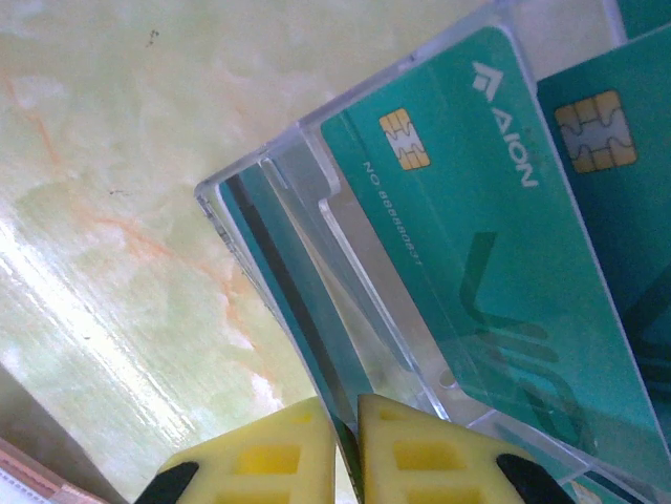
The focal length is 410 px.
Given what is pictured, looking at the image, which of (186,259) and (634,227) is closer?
(634,227)

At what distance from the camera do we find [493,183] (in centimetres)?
6.4

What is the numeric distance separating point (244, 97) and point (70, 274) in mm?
71

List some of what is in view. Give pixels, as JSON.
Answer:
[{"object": "edge-on card", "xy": [285, 305]}, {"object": "clear tray", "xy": [309, 169]}]

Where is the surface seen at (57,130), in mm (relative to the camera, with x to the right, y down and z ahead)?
(-75, -32, 108)

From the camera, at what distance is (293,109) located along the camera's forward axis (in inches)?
4.61

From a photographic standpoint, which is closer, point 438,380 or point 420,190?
point 420,190

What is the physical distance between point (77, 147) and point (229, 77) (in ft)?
0.149

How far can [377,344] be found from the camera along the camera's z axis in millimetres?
132

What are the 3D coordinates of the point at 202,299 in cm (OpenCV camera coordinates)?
(-4.1, 1.4, 12.5)

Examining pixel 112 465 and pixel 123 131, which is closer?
pixel 123 131

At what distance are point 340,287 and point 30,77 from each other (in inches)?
3.93

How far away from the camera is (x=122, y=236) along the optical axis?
0.116 meters

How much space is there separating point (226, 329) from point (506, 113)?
0.103 m

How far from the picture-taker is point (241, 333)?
129mm

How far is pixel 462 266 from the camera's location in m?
0.083

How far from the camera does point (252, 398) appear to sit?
0.135 m

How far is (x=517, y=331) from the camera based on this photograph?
3.22 inches
